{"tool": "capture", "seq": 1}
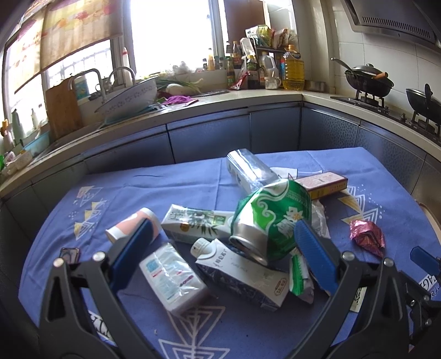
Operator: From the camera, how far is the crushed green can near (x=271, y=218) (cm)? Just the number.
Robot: 17.1
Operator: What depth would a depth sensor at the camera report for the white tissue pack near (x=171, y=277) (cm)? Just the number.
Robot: 17.9
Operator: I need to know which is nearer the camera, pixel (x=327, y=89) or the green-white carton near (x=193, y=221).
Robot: green-white carton near (x=193, y=221)
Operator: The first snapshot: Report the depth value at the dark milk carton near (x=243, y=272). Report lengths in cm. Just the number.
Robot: 16.9
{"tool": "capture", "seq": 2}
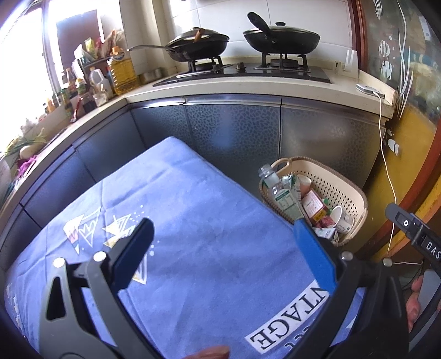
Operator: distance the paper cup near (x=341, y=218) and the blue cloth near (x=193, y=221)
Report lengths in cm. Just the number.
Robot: 35.4
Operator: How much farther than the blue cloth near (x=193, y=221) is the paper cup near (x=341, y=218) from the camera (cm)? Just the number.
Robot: 8.8
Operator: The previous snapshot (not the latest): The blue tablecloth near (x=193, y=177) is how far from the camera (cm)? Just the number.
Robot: 42.3
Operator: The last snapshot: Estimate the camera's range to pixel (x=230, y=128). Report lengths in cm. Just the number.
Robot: 61.4
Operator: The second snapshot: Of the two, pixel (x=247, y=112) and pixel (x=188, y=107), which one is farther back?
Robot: pixel (x=188, y=107)
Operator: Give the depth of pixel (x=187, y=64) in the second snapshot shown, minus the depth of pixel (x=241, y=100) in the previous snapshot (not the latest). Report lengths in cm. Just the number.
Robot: 30.4
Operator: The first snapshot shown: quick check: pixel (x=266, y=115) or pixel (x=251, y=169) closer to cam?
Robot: pixel (x=251, y=169)
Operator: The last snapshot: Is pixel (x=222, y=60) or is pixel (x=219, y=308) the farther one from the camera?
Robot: pixel (x=222, y=60)
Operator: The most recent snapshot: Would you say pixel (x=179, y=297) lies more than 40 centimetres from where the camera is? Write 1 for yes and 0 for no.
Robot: 0
